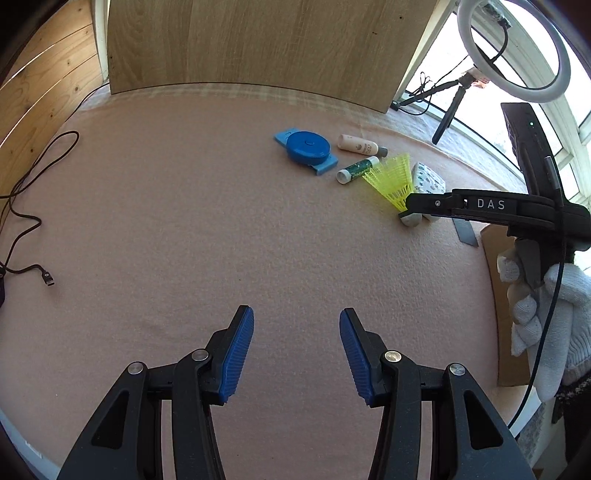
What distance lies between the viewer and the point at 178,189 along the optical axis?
0.20 meters

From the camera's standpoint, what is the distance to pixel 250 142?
24.2 centimetres

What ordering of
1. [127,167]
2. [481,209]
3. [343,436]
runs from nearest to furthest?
1. [481,209]
2. [343,436]
3. [127,167]

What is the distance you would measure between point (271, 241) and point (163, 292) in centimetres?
10.2

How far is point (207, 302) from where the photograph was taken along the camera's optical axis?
0.535 ft

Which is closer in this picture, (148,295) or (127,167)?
(148,295)

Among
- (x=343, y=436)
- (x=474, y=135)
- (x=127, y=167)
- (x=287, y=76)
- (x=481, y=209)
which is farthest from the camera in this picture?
(x=474, y=135)

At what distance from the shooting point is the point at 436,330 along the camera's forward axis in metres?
0.20

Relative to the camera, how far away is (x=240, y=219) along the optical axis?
0.20 metres

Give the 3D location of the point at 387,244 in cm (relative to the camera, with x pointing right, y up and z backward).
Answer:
(9.4, 0.9, -22.4)

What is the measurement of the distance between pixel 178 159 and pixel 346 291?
0.22 metres

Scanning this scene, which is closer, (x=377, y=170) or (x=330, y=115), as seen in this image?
(x=377, y=170)

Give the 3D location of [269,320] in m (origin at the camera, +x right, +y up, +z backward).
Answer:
(-0.021, -0.052, -0.169)

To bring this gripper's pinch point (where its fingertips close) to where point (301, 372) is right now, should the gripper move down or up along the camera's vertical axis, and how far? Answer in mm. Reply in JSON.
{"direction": "down", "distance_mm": 57}

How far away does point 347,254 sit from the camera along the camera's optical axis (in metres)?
0.21

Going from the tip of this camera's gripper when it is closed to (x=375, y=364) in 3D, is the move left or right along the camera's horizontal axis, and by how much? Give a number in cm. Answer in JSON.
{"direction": "right", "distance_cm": 2.9}

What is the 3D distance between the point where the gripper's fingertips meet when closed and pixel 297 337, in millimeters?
49

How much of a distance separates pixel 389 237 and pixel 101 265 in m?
0.29

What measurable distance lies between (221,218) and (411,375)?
0.607 ft

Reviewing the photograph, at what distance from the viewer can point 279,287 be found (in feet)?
0.59

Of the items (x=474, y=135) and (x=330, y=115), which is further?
(x=474, y=135)

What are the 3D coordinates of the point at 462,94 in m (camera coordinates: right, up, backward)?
(0.343, 0.327, -0.288)

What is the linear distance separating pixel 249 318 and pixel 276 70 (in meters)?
0.38

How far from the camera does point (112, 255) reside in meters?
0.15

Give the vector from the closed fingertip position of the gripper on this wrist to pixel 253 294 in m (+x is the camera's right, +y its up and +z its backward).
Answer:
(-0.034, 0.002, -0.044)

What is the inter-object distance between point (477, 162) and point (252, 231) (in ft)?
1.97

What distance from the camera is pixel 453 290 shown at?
0.22 m
